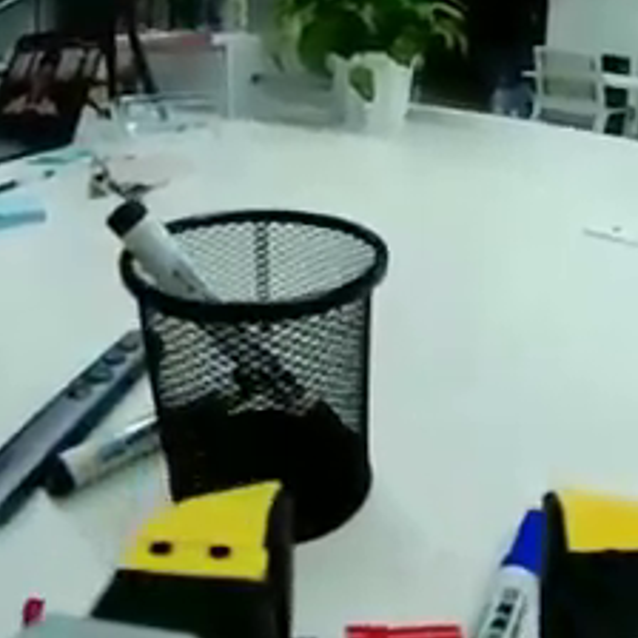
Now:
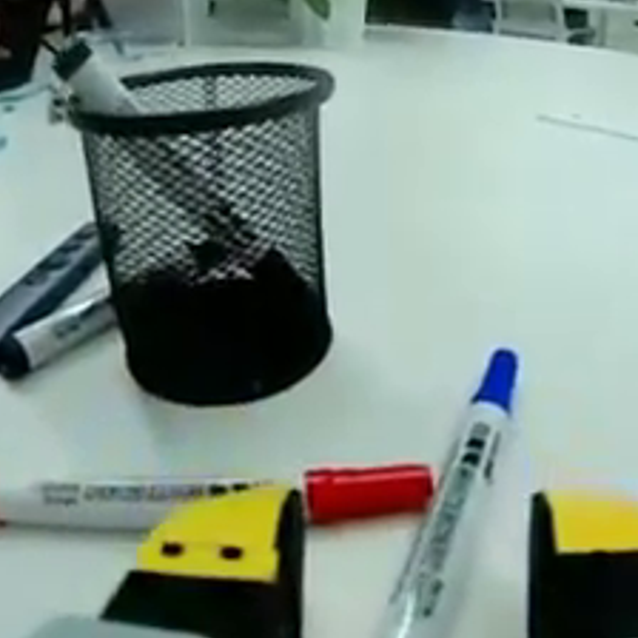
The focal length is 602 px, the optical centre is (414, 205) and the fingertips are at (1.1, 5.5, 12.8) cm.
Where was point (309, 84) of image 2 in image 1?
[363, 256]
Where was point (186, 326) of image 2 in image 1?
[228, 457]
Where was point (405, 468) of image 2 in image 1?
[437, 628]
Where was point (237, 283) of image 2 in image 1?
[279, 415]
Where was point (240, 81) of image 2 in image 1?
[292, 229]
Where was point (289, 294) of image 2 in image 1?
[334, 444]
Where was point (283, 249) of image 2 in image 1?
[332, 404]
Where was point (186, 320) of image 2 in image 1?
[228, 451]
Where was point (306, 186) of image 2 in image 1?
[356, 358]
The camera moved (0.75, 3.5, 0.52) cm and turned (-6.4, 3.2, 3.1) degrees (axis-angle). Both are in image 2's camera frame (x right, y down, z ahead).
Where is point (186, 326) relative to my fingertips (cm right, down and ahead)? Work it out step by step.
Match in image 1: (228, 457)
Lens distortion: too large to triangulate
Estimated depth ≈ 17.3 cm
Right of the camera ≈ -7.0 cm
Down from the camera ≈ 3.7 cm
Offset = (right, down, depth) − fingertips = (-7.0, 3.7, 17.3) − (1.1, 5.5, 12.8) = (-8.1, -1.8, 4.5) cm
Would closing now pinch that exact spot? no
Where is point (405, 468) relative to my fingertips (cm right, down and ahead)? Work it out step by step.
Match in image 1: (437, 628)
Lens distortion: too large to triangulate
Estimated depth ≈ 14.8 cm
Right of the camera ≈ -0.2 cm
Down from the camera ≈ 6.9 cm
Offset = (right, down, depth) − fingertips = (-0.2, 6.9, 14.8) − (1.1, 5.5, 12.8) = (-1.3, 1.4, 2.0) cm
Would closing now pinch that exact spot? no
